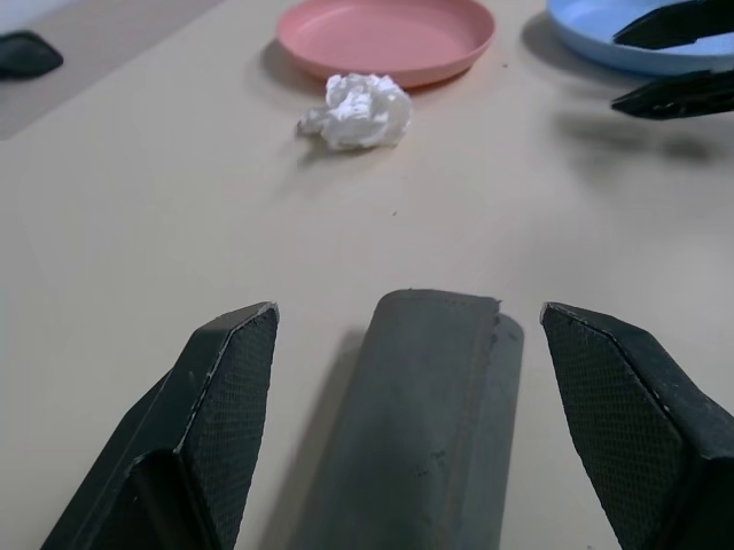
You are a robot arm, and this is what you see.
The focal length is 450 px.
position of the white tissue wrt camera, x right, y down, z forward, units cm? (0.1, -10.2, 27.5)
